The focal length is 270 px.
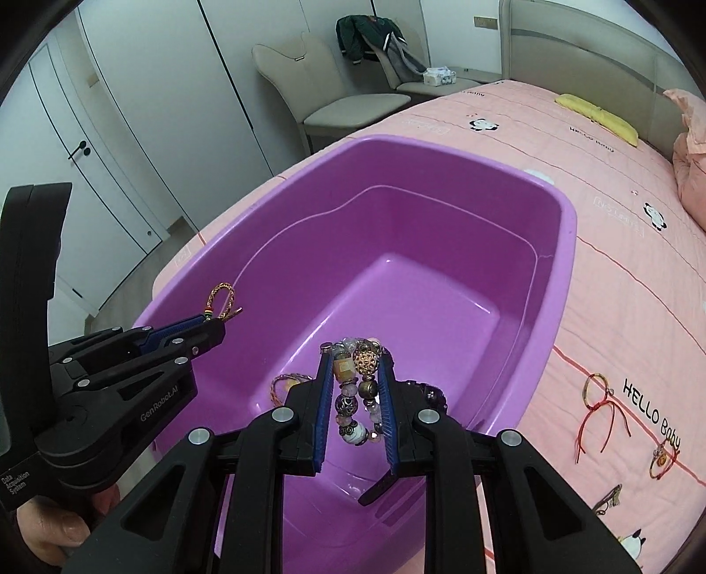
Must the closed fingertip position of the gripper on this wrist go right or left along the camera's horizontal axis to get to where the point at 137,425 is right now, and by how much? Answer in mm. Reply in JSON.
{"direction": "left", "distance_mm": 76}

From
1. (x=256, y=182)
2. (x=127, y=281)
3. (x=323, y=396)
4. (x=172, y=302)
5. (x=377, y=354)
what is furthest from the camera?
(x=127, y=281)

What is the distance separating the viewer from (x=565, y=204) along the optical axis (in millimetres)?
165

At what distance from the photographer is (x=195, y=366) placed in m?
0.232

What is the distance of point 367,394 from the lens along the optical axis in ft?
0.362

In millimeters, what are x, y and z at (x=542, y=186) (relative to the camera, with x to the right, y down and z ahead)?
(165, -101, 181)

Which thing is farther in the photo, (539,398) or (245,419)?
(245,419)

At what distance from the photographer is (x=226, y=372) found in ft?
0.886

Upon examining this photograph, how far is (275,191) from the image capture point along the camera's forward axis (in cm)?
23.7

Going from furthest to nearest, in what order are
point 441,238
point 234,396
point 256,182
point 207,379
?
point 256,182
point 441,238
point 234,396
point 207,379

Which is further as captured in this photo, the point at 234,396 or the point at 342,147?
the point at 234,396

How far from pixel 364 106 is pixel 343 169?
0.971 metres

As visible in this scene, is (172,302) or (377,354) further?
(172,302)

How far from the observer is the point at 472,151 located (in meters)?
0.550

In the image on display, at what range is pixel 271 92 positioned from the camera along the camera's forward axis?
1003 millimetres

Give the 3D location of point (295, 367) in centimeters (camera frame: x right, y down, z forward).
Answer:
(-7.6, 8.4, 33.4)

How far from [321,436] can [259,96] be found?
57.32 inches

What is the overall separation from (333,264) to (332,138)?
3.230 feet

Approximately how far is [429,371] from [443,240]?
6.24 inches

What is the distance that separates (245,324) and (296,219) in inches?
4.82

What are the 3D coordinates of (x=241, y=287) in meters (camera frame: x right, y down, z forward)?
(-0.112, -0.014, 0.250)

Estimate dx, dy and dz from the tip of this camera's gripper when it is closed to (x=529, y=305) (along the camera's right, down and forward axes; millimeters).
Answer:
(128, -34, 42)

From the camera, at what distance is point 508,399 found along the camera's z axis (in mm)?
104

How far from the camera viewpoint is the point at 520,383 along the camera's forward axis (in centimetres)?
10.6

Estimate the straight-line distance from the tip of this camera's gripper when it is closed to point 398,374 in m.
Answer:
0.191

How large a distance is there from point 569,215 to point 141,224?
2.092 m

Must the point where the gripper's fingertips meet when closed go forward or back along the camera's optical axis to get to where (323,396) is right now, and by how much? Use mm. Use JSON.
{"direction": "back", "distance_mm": 40}
